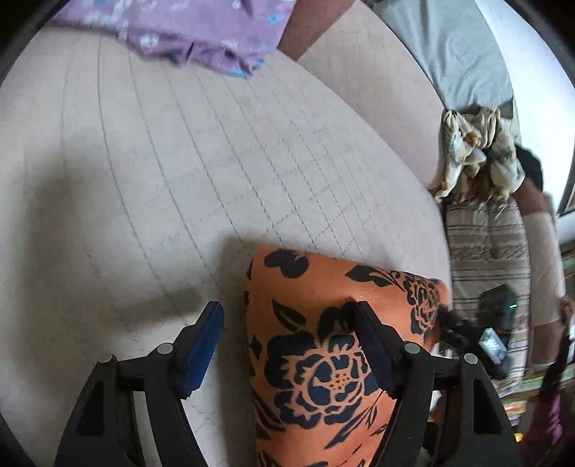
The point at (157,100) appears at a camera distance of 0.137 m.
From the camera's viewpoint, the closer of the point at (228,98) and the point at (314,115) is the point at (228,98).
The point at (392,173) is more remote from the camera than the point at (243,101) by 0.213 m.
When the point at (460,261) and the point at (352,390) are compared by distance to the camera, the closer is the point at (352,390).
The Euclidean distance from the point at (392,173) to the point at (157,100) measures 0.439 m.
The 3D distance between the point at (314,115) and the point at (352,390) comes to 0.328 m.
